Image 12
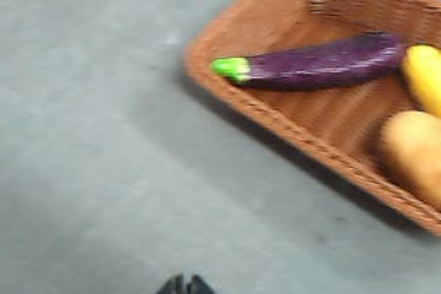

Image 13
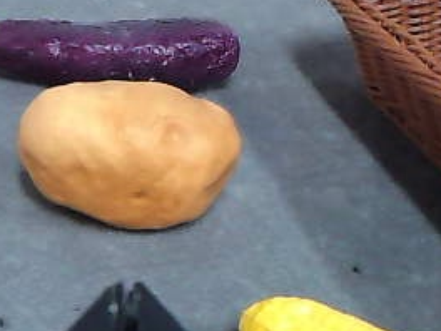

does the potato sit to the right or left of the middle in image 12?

Right.

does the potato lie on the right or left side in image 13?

Left.

